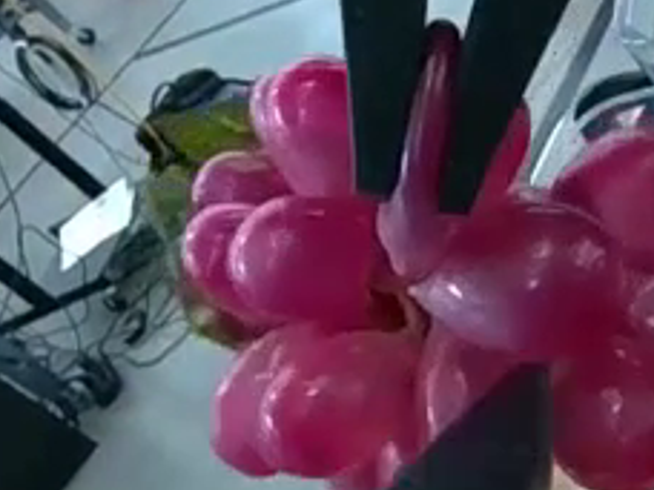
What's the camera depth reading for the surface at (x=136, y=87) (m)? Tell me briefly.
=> Roughly 4.62 m from the viewpoint.
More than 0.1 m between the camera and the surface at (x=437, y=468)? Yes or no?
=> no
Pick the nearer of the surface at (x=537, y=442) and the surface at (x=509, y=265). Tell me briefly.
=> Should be the surface at (x=537, y=442).
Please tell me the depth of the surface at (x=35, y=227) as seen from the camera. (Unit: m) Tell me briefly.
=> The depth is 3.96 m.
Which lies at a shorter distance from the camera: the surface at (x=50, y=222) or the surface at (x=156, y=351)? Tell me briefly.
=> It's the surface at (x=156, y=351).
